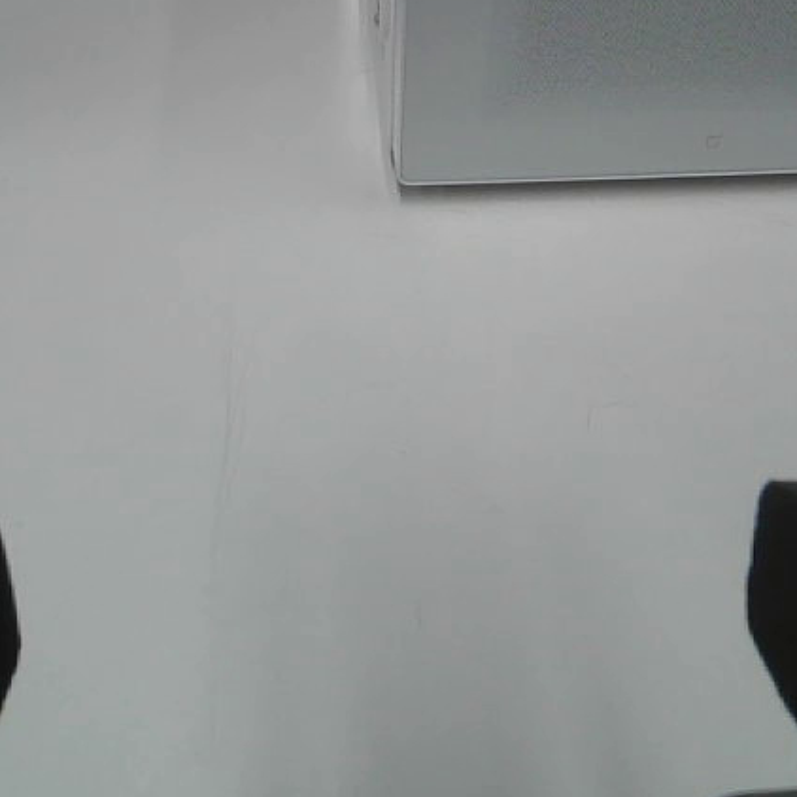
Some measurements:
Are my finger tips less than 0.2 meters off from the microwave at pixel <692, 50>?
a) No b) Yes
a
